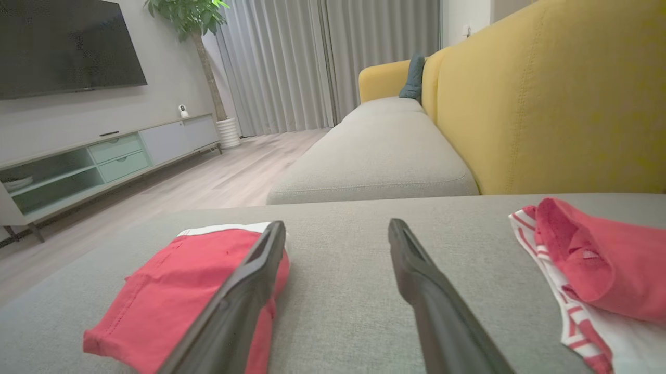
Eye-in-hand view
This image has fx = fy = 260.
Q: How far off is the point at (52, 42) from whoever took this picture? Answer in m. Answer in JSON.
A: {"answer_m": 1.728}
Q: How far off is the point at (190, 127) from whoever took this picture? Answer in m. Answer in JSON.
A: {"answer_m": 2.656}
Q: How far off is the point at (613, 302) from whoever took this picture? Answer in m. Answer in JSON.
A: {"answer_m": 0.155}
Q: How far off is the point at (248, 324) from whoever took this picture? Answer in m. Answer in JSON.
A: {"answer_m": 0.072}
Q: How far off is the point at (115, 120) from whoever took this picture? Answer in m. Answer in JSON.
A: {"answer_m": 2.237}
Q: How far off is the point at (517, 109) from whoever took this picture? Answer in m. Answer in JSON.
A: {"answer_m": 0.463}
